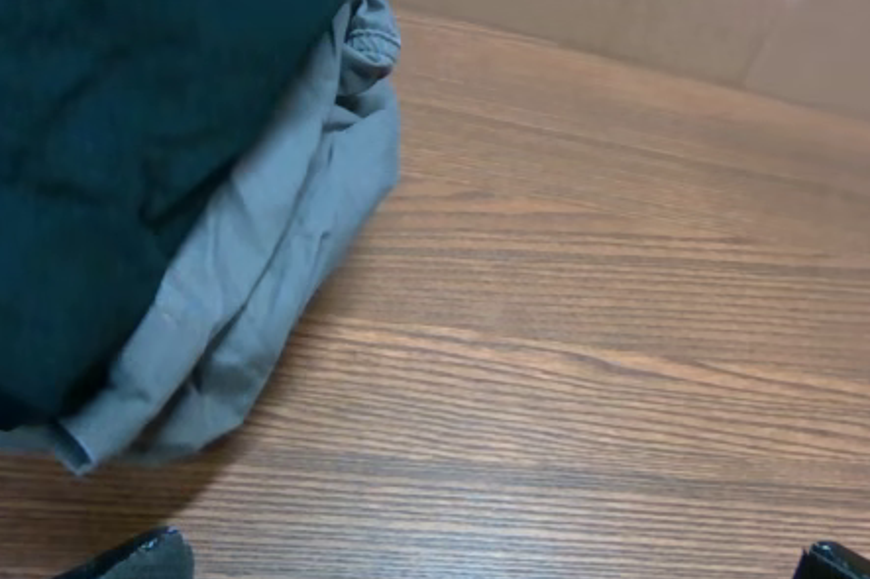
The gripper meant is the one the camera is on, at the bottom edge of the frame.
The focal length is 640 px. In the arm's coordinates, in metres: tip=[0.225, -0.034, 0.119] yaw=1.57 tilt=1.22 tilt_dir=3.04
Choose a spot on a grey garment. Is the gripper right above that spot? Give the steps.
Grey garment: pixel (260, 281)
Where the gripper would land: below the image
Error right in the image: about -0.058 m
Error up in the image: about 0.101 m
Image right, in the arm's axes = (cos(yaw), sin(yaw)) = (cos(1.57), sin(1.57)) = (0.001, 1.000)
Image up, in the arm's axes = (-sin(yaw), cos(yaw)) = (-1.000, 0.001)
Move = error right * image right + error up * image up = -0.058 * (0.001, 1.000) + 0.101 * (-1.000, 0.001) = (-0.101, -0.058) m
New position = tip + move = (0.225, -0.034) + (-0.101, -0.058) = (0.124, -0.092) m
Distance to move = sqrt((-0.101)^2 + (-0.058)^2) = 0.116 m
Lined up (within 0.02 m)? 0.116 >= 0.02, so no
